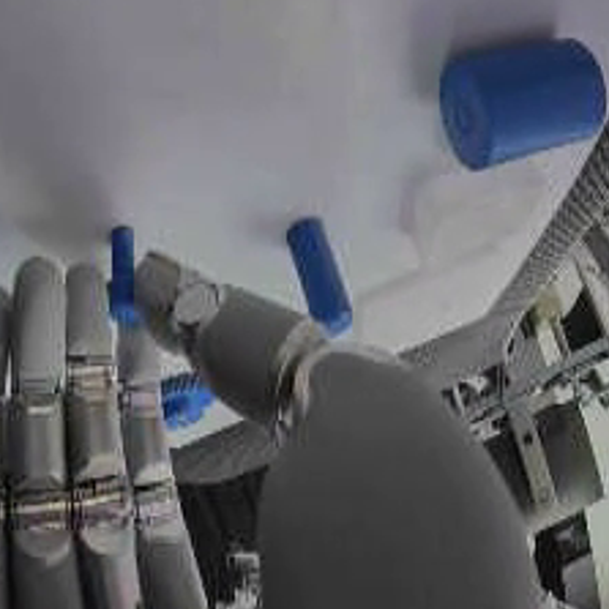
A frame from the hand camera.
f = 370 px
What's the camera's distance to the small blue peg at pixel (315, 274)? Seen from the camera, the small blue peg at pixel (315, 274) lies at a depth of 5.7 inches.
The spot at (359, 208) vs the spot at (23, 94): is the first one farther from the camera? yes
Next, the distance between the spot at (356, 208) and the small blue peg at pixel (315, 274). The real-world distance between the spot at (356, 208) and the small blue peg at pixel (315, 274) is approximately 1.9 inches.
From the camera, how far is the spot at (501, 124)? The depth at the spot at (501, 124) is 4.6 inches.
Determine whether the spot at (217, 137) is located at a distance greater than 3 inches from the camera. yes
